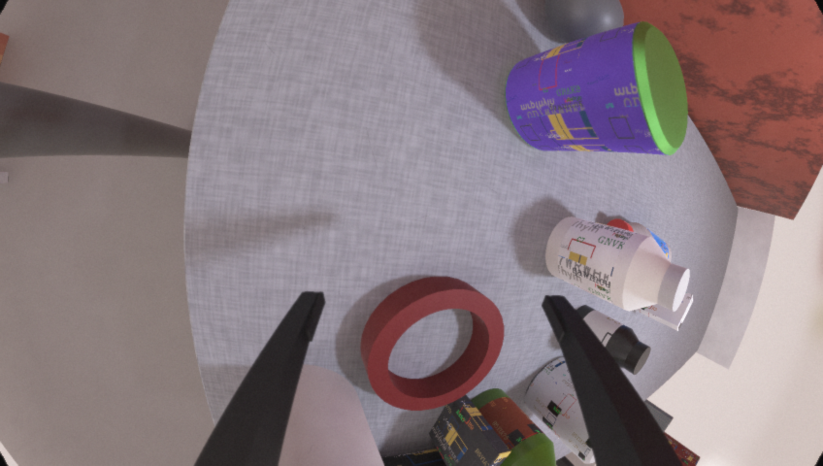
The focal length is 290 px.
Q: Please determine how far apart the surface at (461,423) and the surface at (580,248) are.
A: 17.1 cm
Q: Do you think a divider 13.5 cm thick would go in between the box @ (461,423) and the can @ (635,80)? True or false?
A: true
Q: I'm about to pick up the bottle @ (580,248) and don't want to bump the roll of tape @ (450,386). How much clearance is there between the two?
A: 6.8 cm
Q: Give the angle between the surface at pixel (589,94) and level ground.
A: 90 degrees
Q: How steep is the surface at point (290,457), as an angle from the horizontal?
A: 88 degrees
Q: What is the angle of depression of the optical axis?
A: 67 degrees
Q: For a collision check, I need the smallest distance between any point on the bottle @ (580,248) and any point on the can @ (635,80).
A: 6.2 cm
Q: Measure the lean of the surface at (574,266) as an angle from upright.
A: 0 degrees
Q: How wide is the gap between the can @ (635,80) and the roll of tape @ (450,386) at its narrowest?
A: 11.1 cm
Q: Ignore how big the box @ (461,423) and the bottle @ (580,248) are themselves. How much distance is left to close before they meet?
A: 13.3 cm
